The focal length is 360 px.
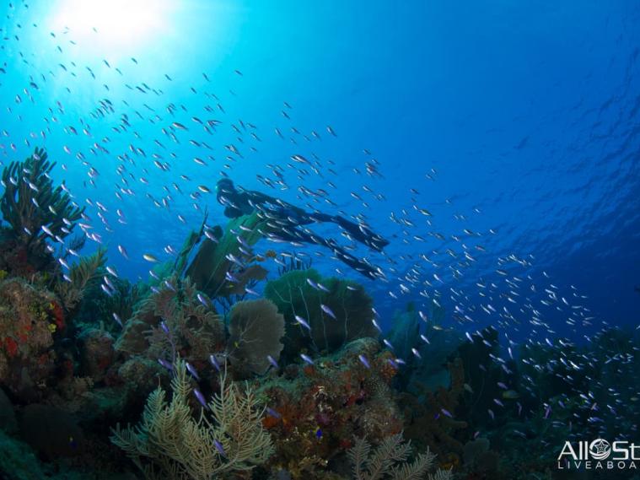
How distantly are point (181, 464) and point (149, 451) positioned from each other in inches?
14.4

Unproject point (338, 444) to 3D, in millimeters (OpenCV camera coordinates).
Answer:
(226, 2503, 4371)

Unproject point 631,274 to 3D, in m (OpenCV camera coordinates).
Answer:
(35.24, 3.91, 40.40)

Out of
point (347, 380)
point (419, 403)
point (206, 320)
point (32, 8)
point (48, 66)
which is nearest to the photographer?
point (347, 380)

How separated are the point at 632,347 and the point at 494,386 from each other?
9618 millimetres

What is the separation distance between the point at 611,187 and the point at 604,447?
1168 inches

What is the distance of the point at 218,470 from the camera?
301 centimetres

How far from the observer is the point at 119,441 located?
10.0 ft

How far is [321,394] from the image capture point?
4.19 meters

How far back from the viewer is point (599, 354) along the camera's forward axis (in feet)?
50.2

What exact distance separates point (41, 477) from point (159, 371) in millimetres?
2154

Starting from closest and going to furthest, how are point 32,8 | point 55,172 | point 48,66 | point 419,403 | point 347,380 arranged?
point 347,380 → point 419,403 → point 32,8 → point 48,66 → point 55,172

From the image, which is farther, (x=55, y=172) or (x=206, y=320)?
(x=55, y=172)

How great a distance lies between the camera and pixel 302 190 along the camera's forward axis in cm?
1189

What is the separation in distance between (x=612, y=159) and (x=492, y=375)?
29.1 metres

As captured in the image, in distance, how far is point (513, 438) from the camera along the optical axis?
10.5 meters

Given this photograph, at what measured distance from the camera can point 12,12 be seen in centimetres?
2598

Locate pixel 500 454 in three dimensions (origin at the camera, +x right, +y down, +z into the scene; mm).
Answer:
(4528, 5377, 8979)

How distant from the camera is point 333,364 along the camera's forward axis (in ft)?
14.7

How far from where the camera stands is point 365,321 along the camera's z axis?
694cm

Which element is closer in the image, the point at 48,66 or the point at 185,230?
the point at 48,66

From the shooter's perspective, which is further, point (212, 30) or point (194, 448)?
point (212, 30)

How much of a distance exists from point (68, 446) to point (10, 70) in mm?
41028
